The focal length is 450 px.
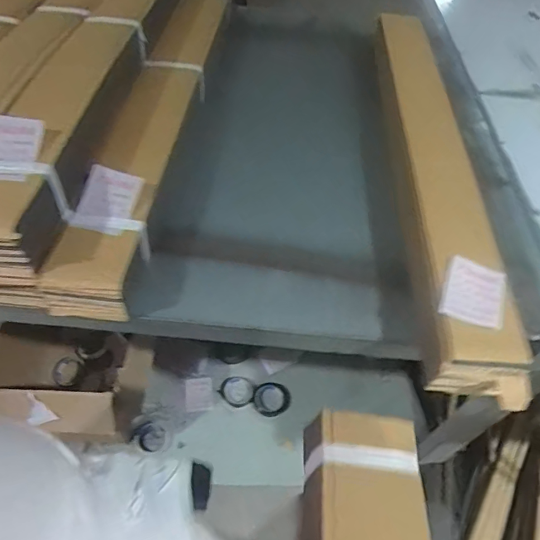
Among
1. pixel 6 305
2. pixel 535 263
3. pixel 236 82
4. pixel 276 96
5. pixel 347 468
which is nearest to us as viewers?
pixel 347 468

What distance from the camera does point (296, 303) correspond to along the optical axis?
2.205 feet

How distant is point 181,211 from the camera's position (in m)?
0.74

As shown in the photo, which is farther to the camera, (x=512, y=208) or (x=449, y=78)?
(x=449, y=78)

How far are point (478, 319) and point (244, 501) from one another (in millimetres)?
847

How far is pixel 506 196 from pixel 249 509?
949 millimetres

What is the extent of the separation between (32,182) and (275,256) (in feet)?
1.24

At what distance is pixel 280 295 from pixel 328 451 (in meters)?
0.27

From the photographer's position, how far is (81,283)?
585mm

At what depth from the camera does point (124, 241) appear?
0.62 m

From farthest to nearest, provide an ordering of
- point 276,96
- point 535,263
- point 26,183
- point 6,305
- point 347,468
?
point 276,96 → point 535,263 → point 6,305 → point 26,183 → point 347,468

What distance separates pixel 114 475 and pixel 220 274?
0.50 meters

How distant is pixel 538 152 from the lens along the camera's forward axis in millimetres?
980

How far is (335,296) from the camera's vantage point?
2.272 ft

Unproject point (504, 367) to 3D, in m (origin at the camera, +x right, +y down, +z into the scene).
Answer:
(0.293, 0.122, 0.558)

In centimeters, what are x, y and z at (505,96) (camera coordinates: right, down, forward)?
(59.8, -44.1, 113.2)

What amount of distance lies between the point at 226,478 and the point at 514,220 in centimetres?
98.8

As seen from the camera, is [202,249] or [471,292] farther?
[202,249]

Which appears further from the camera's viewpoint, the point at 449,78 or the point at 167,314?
the point at 449,78

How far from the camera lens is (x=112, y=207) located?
0.66 m

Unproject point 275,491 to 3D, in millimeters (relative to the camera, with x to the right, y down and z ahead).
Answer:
(15, 570, 1148)

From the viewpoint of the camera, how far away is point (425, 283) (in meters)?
0.65

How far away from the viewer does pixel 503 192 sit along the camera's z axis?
83.4 cm
